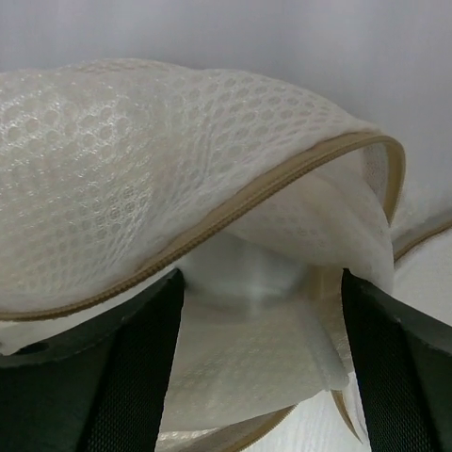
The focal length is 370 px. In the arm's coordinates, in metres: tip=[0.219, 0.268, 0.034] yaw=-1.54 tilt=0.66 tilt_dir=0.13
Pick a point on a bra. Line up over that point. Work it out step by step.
Bra: at (250, 268)
Going straight down, the gripper lands at: (261, 274)
Gap right in the image ≈ -0.005 m
Gap up in the image ≈ 0.002 m
Image right, in the arm's axes = (cos(yaw), sin(yaw)) = (cos(-1.54), sin(-1.54)) = (0.031, -1.000)
Image up, in the arm's axes = (-sin(yaw), cos(yaw)) = (1.000, 0.031)
Move = gap right * image right + gap up * image up = -0.005 * (0.031, -1.000) + 0.002 * (1.000, 0.031) = (0.002, 0.005) m
Goal = tip + move = (0.219, 0.268) + (0.002, 0.005) = (0.221, 0.273) m
Length of the move = sqrt(0.002^2 + 0.005^2) = 0.005 m
Lined up already (within 0.02 m)? 0.005 < 0.02, so yes
